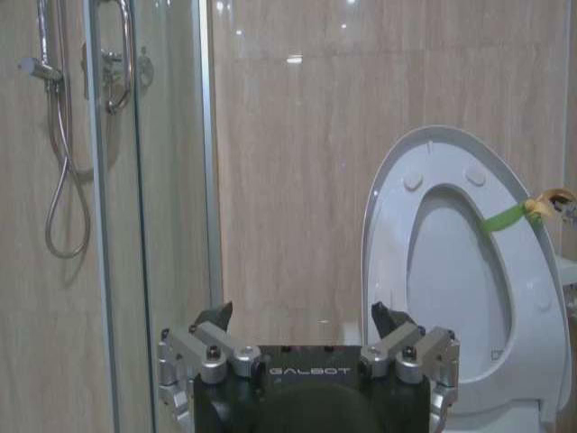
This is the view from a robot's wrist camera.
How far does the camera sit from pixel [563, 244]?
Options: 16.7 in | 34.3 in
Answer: 34.3 in
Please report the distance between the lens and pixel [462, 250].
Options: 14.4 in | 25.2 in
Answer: 25.2 in
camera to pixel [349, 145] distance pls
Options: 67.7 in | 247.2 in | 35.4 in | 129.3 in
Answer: 35.4 in
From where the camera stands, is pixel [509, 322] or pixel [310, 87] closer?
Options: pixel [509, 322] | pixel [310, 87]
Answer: pixel [509, 322]
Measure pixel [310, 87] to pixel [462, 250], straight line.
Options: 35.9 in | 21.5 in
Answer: 21.5 in
